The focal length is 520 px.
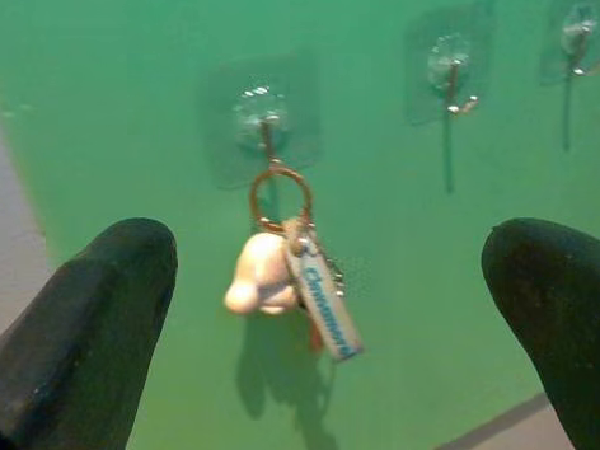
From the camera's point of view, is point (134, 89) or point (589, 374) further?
point (134, 89)

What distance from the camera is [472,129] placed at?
0.893 ft

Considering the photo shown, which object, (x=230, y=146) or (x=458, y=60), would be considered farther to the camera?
(x=458, y=60)

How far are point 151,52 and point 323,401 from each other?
0.238 meters

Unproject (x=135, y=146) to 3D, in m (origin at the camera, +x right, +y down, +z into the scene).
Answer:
(-0.064, -0.030, 0.198)

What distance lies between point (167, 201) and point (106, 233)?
128mm

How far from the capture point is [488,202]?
30.7cm

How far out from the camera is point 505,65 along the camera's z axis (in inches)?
10.27

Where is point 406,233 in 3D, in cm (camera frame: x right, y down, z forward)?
(5.9, 0.4, 28.8)

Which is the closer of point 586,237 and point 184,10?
point 586,237

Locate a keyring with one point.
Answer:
(293, 272)

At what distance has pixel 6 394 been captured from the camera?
2.21 inches

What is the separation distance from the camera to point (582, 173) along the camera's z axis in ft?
1.105

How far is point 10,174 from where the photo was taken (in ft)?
0.625

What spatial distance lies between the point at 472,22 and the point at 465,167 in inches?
3.11

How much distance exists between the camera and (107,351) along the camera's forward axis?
0.226ft

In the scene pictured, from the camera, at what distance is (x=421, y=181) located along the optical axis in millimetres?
274

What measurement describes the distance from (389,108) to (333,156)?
3.5cm
